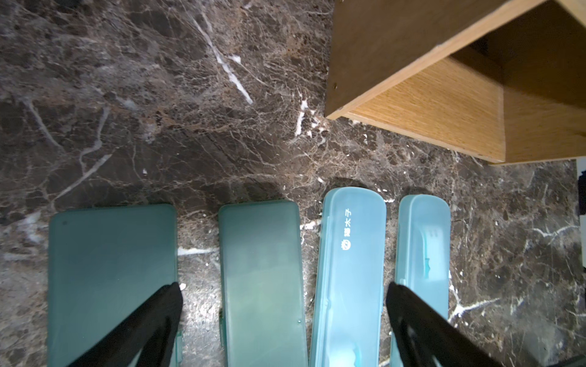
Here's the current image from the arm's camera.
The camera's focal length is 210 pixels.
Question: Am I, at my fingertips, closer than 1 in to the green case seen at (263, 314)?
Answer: no

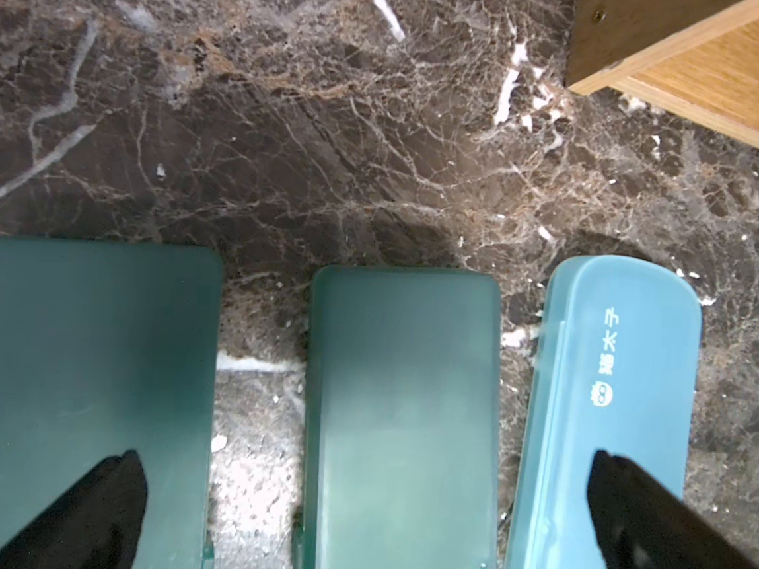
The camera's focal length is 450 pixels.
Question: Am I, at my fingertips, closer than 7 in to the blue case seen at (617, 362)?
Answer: yes

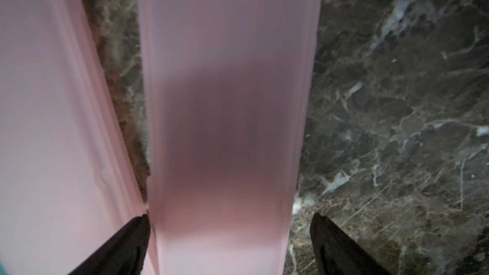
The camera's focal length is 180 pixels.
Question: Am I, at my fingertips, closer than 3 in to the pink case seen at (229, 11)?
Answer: no

